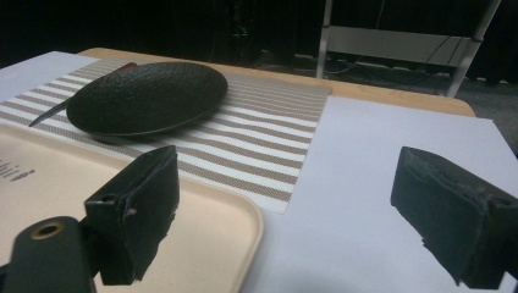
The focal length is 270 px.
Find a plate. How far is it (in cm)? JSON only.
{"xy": [144, 100], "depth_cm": 37.6}
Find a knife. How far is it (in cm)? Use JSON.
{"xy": [54, 110], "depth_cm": 37.0}
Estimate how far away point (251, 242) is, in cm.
20.5
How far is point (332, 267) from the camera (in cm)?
19.2
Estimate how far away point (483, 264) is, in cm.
6.1
